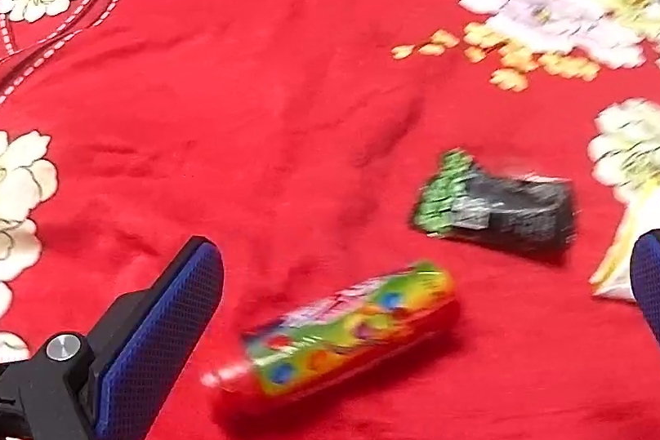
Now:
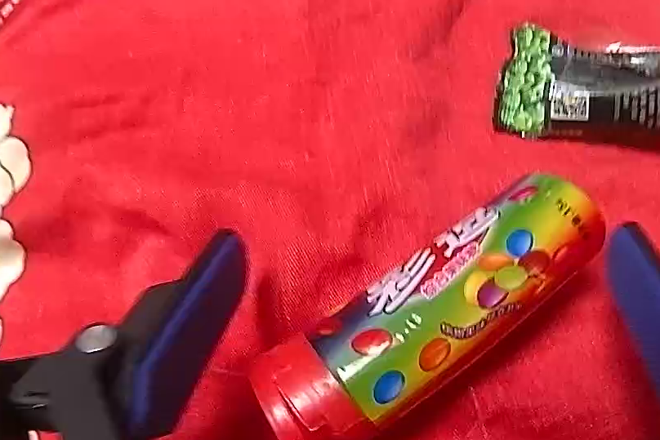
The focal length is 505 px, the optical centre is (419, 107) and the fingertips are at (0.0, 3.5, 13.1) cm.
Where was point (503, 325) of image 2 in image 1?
[373, 353]
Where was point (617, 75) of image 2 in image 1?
[513, 198]
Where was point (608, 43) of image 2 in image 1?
[523, 172]
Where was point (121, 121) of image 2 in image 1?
[132, 168]
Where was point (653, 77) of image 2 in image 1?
[545, 203]
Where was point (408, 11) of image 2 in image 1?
[362, 127]
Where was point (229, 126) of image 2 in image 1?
[214, 189]
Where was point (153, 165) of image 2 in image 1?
[152, 205]
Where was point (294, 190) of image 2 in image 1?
[250, 242]
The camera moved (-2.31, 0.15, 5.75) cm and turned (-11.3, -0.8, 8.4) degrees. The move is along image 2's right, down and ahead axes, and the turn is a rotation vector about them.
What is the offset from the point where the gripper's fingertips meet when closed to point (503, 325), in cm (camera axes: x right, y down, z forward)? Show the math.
Match in image 1: (373, 353)
Lens distortion: too large to triangulate
Depth ~ 10.4 cm
Right of the camera ~ 1.9 cm
Down from the camera ~ 4.9 cm
From the fingertips = (right, down, depth) - fingertips = (1.9, 4.9, 10.4) - (0.0, 3.5, 13.1) = (1.9, 1.4, -2.7) cm
If I closed now, would that point be between the fingertips? maybe
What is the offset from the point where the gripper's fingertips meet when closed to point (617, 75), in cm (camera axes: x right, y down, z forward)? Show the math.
Match in image 1: (513, 198)
Lens distortion: too large to triangulate
Depth ~ 17.4 cm
Right of the camera ~ 7.2 cm
Down from the camera ~ -1.2 cm
From the fingertips = (right, down, depth) - fingertips = (7.2, -1.2, 17.4) - (0.0, 3.5, 13.1) = (7.2, -4.7, 4.3) cm
If I closed now, would that point be between the fingertips? no
